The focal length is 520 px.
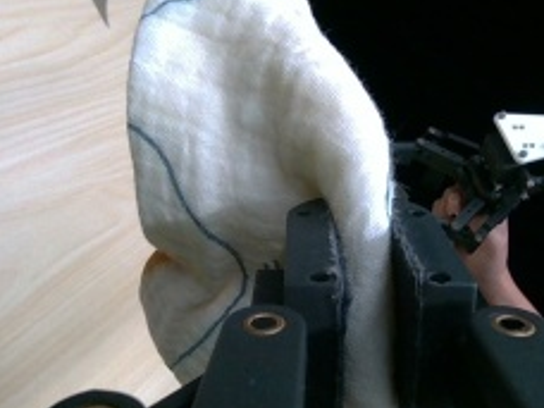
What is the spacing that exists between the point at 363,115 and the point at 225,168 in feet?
0.12

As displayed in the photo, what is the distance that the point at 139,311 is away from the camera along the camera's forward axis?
0.31m

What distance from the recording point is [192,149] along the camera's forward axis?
116 mm

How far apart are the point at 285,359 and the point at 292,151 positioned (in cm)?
5.5

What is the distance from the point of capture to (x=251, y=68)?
0.371 ft

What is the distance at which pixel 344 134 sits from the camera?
0.10m

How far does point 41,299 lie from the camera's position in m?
0.28

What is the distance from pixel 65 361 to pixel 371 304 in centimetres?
22.9

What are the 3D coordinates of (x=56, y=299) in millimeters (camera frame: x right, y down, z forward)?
(-115, 51, 286)

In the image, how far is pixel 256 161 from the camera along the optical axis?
0.384 ft

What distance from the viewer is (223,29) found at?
0.12 metres

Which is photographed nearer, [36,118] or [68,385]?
[68,385]

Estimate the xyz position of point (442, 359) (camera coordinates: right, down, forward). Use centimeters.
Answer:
(2.6, 2.4, 7.7)

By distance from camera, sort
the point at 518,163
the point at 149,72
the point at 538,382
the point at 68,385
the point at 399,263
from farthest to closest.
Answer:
1. the point at 518,163
2. the point at 68,385
3. the point at 149,72
4. the point at 399,263
5. the point at 538,382

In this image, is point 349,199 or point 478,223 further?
point 478,223

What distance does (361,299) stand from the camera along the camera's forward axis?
91 mm

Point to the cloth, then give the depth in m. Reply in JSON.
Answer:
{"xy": [246, 149], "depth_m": 0.117}

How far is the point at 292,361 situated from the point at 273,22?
75mm
